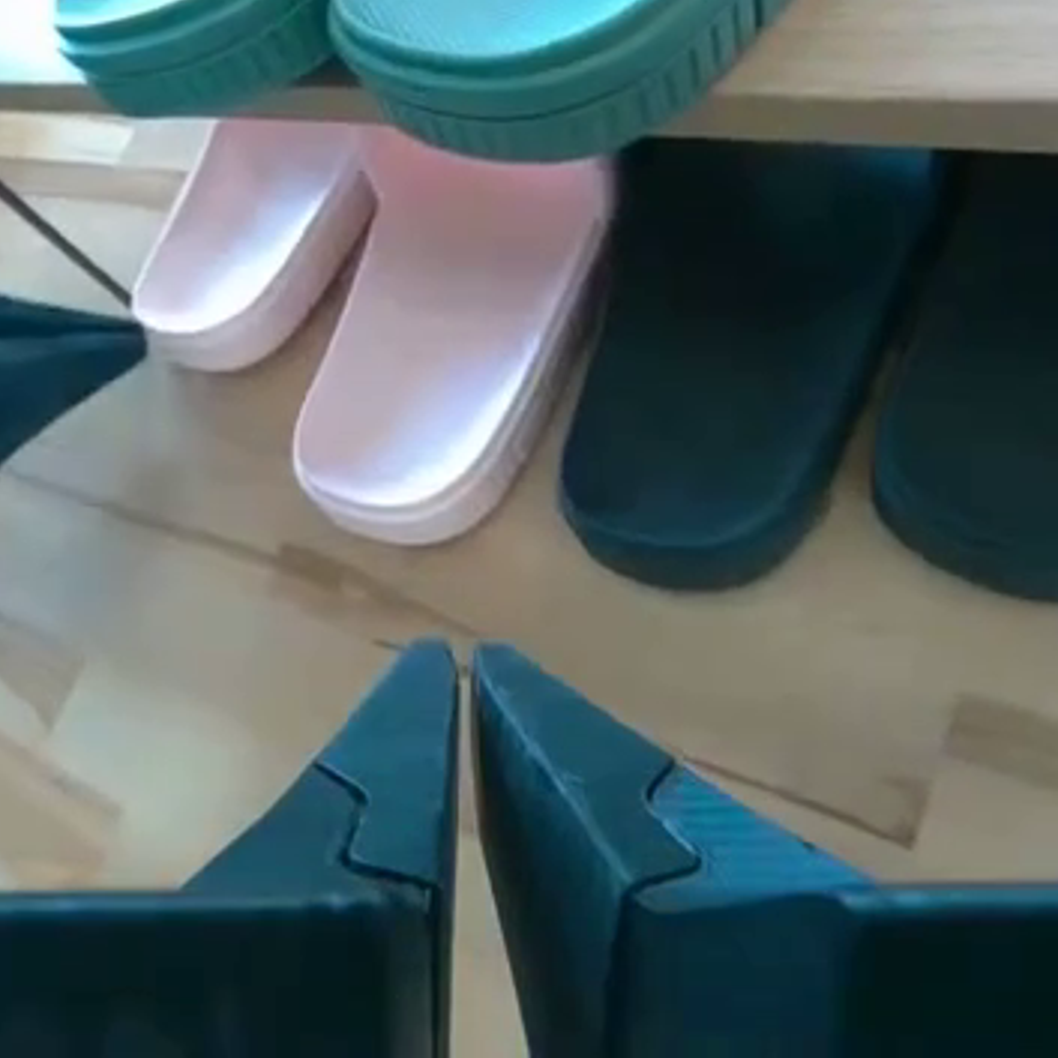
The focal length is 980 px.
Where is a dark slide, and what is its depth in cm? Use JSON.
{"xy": [765, 244], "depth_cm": 29.0}
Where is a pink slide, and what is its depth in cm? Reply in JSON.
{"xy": [439, 379], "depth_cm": 32.9}
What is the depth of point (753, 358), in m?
0.28
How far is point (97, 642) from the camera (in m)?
0.39
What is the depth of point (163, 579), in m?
0.38
